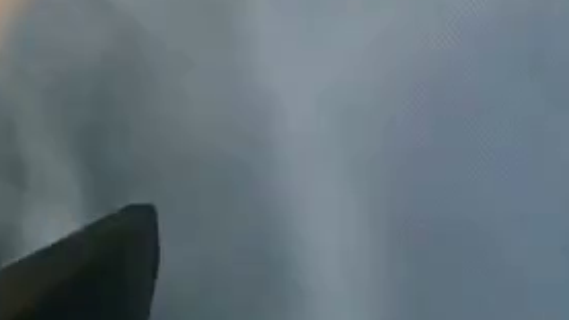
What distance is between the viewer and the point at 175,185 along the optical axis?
0.27 meters

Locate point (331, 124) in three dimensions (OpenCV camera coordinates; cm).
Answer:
(1.9, -1.4, 25.5)

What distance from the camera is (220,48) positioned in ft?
0.86

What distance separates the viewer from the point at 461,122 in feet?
0.81

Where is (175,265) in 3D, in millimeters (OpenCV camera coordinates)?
(-42, 41, 266)

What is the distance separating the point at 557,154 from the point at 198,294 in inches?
5.79

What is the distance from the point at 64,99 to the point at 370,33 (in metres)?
0.13

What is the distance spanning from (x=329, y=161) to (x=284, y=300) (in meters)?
0.06

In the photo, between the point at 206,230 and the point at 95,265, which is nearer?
the point at 95,265

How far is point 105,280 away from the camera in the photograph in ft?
0.27

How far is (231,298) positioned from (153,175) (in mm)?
57

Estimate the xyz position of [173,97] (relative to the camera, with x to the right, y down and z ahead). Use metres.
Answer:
(-0.044, -0.025, 0.267)

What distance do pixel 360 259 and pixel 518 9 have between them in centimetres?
11.2

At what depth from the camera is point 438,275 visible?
247 millimetres

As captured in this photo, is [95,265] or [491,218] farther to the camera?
[491,218]

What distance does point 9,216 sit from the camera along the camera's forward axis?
280 millimetres

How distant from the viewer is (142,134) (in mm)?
269

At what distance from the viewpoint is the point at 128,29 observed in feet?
0.89

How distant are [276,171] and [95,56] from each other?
8.8 centimetres

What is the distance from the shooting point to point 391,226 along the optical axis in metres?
0.25

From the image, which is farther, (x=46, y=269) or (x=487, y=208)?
(x=487, y=208)
